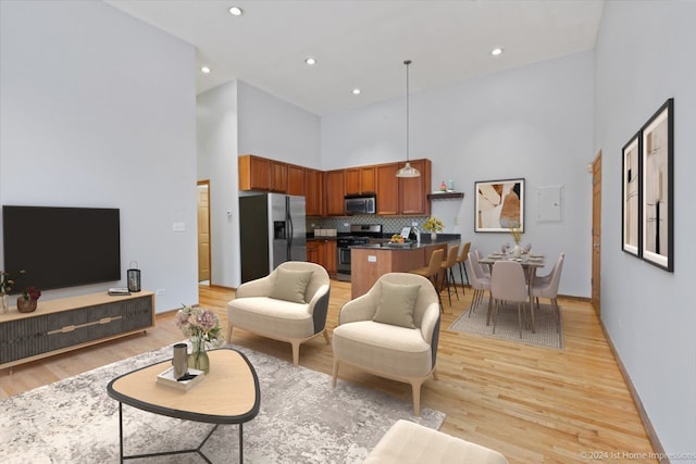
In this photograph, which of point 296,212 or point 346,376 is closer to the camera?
point 346,376

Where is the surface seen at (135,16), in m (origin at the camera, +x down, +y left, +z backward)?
(-2.71, 2.68, -4.00)

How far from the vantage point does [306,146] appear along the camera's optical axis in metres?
7.50

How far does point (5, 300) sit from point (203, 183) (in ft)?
12.8

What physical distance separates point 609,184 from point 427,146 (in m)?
3.51

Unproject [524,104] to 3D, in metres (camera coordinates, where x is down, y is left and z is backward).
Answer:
(-2.19, -3.04, -5.46)

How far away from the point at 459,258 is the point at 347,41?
3.90 meters

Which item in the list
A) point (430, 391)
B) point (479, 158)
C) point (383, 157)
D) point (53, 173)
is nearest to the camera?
point (430, 391)

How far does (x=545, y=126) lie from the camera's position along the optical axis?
17.4ft

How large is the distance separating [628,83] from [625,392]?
2508 millimetres

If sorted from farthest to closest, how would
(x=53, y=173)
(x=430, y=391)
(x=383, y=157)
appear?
(x=383, y=157), (x=53, y=173), (x=430, y=391)

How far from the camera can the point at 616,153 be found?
10.3ft

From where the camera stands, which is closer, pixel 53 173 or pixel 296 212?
pixel 53 173

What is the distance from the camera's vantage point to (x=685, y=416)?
1.45 meters

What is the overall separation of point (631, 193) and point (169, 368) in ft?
11.5

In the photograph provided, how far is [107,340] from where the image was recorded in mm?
3410

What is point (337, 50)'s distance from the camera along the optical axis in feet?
16.0

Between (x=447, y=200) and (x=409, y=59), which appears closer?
(x=409, y=59)

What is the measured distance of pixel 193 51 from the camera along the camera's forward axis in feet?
15.3

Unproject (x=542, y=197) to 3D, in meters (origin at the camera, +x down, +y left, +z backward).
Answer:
(-0.58, -3.26, -5.33)

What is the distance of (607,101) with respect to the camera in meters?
3.65

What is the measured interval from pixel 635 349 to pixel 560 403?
2.31 feet

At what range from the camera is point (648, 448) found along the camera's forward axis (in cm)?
183
